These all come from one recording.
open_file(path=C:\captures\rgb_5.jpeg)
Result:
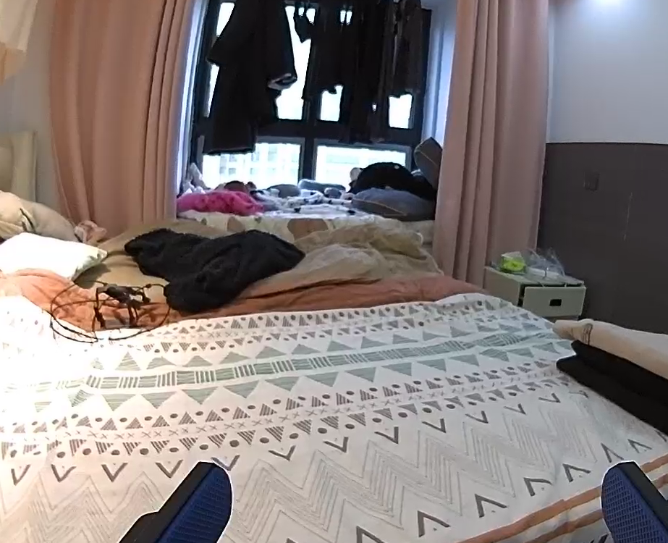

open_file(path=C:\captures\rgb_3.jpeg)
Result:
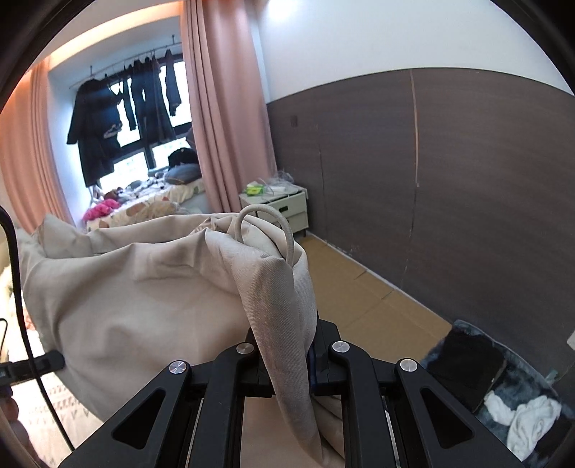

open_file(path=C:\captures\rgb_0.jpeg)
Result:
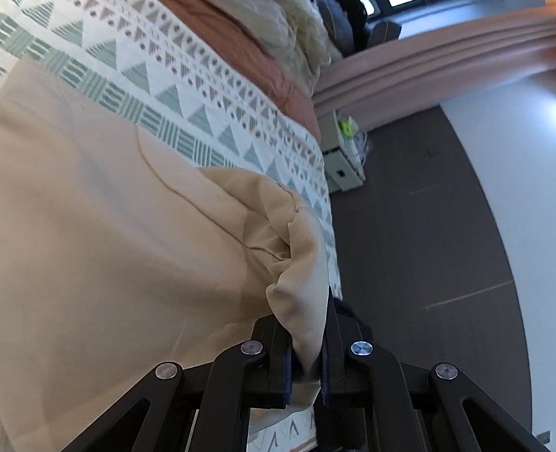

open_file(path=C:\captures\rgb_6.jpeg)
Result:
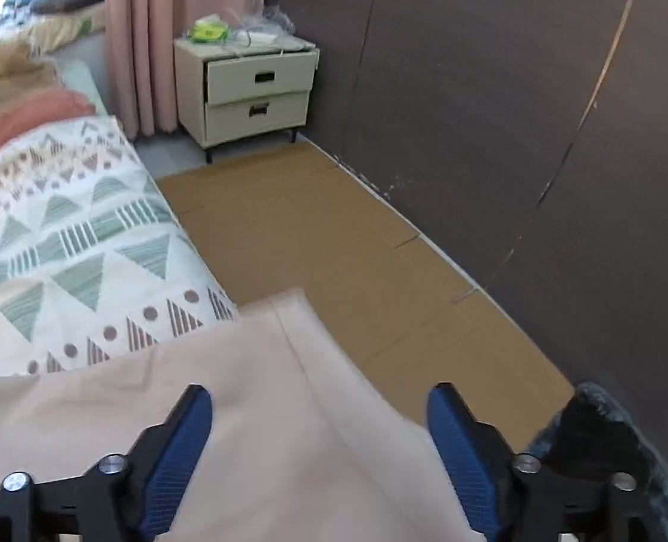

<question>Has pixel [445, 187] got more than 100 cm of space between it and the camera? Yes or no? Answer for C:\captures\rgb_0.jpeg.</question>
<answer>Yes.</answer>
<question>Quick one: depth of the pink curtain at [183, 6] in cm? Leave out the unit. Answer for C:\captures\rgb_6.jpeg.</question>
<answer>98</answer>
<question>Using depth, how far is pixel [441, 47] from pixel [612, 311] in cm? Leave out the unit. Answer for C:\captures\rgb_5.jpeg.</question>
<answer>201</answer>
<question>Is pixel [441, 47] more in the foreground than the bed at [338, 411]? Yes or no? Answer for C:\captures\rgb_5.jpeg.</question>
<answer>No.</answer>
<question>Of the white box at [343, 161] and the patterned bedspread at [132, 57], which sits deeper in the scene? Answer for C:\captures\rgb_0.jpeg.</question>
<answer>white box</answer>
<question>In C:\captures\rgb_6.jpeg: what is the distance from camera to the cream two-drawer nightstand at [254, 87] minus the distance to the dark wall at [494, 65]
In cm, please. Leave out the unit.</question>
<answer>36</answer>
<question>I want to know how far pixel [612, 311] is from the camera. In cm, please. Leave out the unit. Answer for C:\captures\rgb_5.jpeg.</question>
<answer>178</answer>
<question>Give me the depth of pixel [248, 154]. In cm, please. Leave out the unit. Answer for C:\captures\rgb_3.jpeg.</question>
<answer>162</answer>
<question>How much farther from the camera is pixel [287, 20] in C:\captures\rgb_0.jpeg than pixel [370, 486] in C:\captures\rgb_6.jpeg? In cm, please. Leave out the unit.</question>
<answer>72</answer>
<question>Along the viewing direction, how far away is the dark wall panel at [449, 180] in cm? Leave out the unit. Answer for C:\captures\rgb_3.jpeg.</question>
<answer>68</answer>
